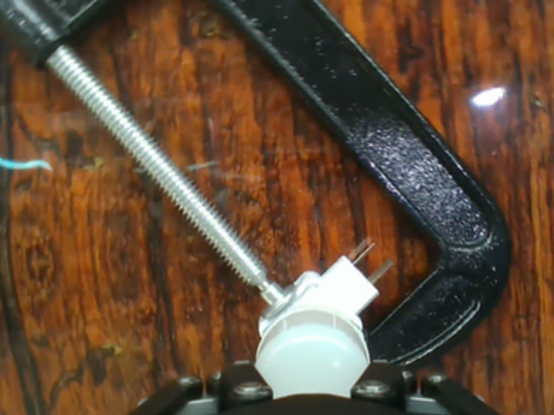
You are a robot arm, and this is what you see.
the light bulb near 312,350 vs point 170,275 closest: The light bulb near 312,350.
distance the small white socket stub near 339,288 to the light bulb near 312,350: 12.1 centimeters.
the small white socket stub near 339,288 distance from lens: 34.7 centimeters.
